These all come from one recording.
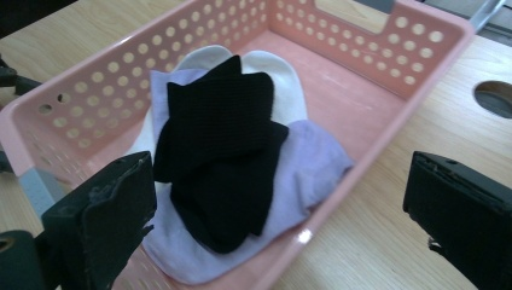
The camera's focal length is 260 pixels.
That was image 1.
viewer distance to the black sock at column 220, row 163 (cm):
19.8
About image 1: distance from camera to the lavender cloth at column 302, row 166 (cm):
22.1
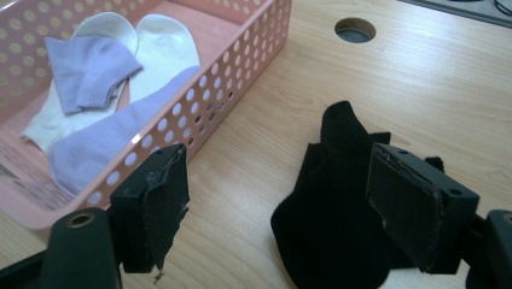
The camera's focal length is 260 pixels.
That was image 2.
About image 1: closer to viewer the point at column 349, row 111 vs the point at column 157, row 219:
point at column 157, row 219
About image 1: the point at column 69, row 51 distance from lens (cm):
34.7
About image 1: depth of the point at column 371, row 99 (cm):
26.6
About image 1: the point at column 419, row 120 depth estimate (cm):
25.1
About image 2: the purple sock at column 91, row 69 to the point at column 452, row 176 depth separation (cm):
5.6
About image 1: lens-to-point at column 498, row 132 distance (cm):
23.8
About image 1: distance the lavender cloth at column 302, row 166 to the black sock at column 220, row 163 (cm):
7.0
